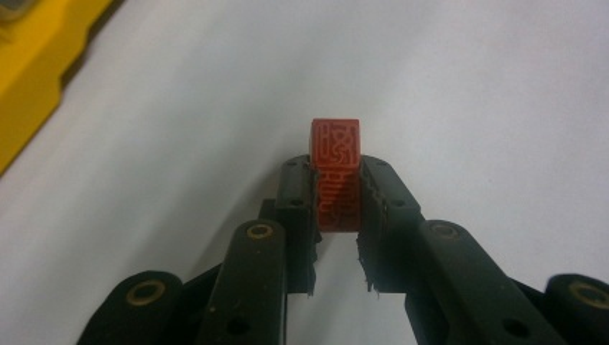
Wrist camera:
the small red stamp block breadth: 0.5 inches
the small red stamp block overall length: 1.4 inches
